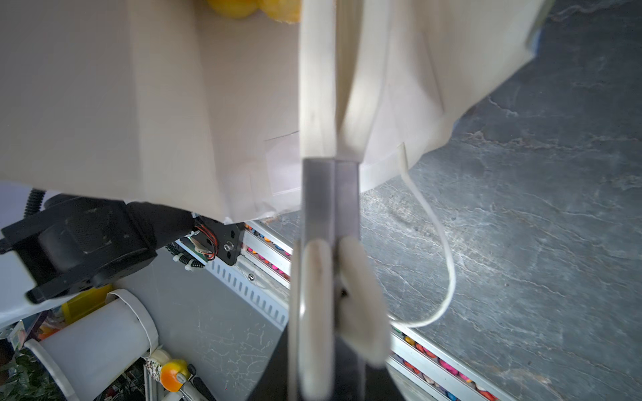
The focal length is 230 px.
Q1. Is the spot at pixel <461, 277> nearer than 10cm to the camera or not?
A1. No

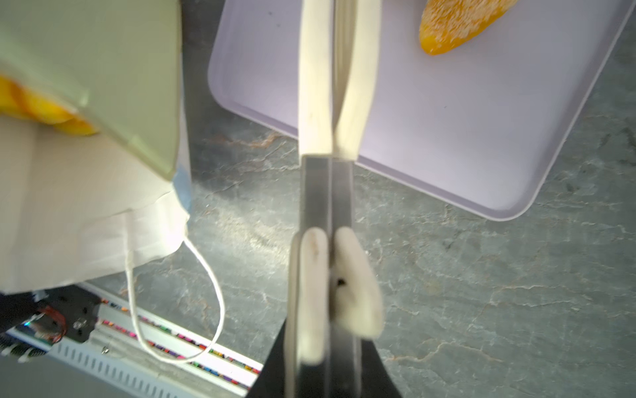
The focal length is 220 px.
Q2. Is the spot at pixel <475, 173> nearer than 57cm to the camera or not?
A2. Yes

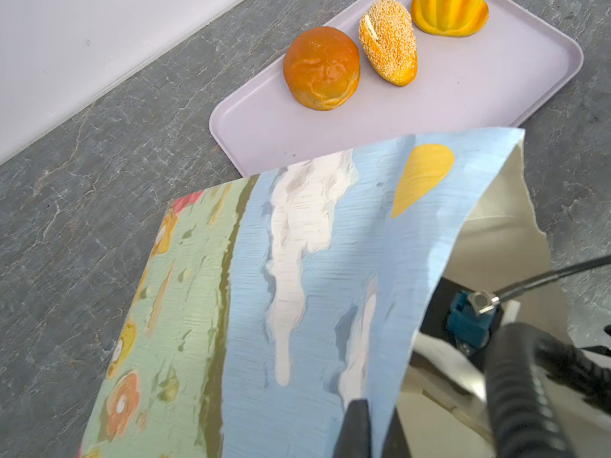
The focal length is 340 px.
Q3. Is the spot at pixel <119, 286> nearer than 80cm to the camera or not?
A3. Yes

